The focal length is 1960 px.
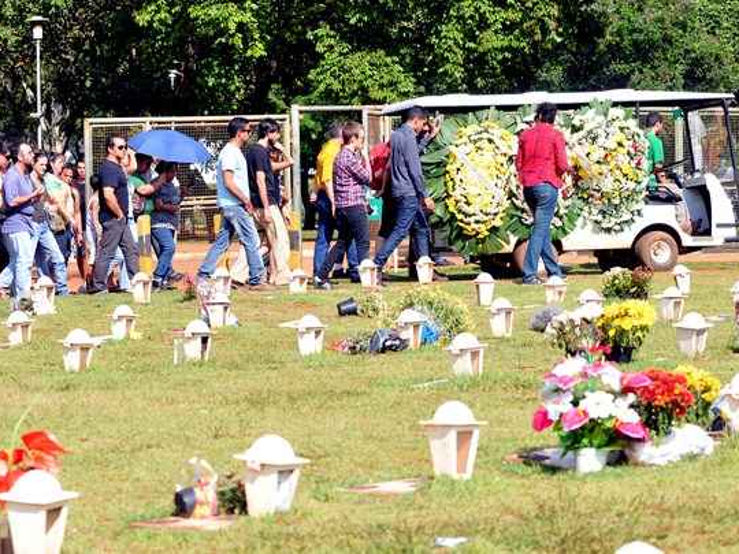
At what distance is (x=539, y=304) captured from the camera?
804 inches

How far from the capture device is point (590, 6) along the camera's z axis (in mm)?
59004

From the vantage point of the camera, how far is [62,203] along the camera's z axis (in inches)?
986

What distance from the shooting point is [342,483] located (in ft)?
30.5

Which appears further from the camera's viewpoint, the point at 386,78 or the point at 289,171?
the point at 386,78

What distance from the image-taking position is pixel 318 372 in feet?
47.2

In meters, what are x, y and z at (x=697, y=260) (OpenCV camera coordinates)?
(5.09, -0.26, 30.40)

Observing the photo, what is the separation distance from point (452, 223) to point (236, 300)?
14.9ft

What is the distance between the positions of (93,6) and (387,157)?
41.3m

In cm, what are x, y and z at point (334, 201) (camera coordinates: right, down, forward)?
(-44, -94, 2450)

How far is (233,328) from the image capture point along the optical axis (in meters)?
18.0

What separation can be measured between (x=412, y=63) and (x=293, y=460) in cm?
4456

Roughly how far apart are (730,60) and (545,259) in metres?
55.0

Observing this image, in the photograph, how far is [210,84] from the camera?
173 ft

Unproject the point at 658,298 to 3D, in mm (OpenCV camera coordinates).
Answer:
(2779, 210, 18801)

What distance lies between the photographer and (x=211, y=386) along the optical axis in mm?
13692

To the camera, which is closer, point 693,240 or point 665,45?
point 693,240

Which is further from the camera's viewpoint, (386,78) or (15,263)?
(386,78)

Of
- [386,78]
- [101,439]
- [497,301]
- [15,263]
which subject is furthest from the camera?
[386,78]

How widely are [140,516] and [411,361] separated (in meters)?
6.45

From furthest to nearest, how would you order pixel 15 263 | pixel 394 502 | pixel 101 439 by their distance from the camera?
1. pixel 15 263
2. pixel 101 439
3. pixel 394 502

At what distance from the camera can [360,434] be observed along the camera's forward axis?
1097cm

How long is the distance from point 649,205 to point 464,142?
8.74ft
